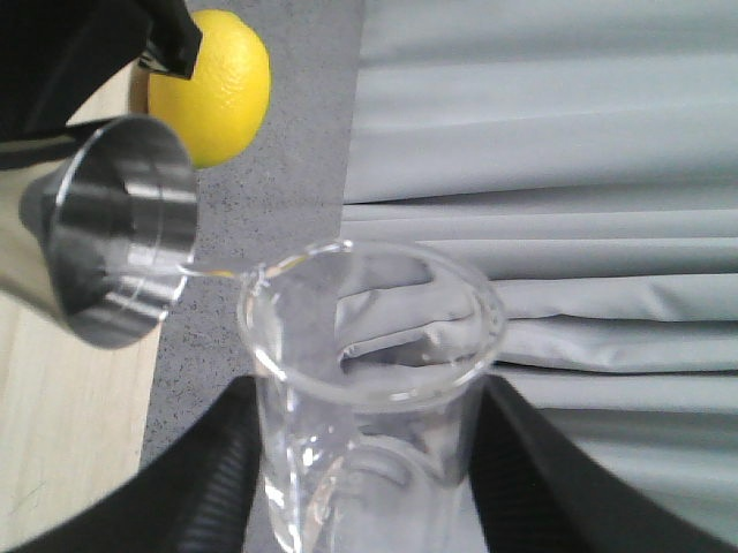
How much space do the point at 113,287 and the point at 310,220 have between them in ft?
1.571

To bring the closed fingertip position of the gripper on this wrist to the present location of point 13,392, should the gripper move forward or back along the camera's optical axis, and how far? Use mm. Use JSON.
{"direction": "forward", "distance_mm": 121}

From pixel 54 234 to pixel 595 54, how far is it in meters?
0.732

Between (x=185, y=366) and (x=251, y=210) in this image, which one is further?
(x=251, y=210)

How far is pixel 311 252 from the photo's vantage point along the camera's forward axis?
131 mm

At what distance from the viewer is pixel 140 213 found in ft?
0.409

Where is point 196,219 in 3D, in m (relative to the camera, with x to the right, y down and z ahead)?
(-0.041, -0.010, 0.132)

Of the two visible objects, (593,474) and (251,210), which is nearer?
(593,474)

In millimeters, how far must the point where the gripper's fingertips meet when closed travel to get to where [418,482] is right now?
17

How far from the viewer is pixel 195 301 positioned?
0.396 m

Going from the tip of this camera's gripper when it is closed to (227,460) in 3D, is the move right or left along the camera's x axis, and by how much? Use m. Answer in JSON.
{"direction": "left", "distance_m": 0.022}

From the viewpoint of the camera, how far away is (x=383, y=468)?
112 millimetres

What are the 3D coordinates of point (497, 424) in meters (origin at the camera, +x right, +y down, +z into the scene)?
(0.021, 0.027, 0.096)

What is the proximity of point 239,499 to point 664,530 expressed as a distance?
0.200 ft

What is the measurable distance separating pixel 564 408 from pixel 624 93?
373 mm

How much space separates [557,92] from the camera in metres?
0.685

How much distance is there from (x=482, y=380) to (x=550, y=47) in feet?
2.269

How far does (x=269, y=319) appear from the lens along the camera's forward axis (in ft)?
0.367

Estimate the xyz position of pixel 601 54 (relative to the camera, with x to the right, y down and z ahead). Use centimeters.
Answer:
(27.9, -25.6, 69.6)

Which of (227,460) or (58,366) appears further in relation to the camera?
(58,366)

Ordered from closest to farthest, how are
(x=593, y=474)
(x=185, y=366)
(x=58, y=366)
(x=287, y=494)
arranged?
(x=593, y=474), (x=287, y=494), (x=58, y=366), (x=185, y=366)

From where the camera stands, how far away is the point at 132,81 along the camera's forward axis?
0.306 meters

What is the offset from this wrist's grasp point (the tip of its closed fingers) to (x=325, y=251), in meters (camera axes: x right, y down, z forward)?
(-0.011, -0.034, 0.002)

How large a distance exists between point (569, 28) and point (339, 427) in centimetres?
70.8

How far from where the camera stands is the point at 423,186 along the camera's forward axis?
675mm

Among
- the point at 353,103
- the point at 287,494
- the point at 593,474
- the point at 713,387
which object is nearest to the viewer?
the point at 593,474

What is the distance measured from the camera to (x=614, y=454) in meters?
0.543
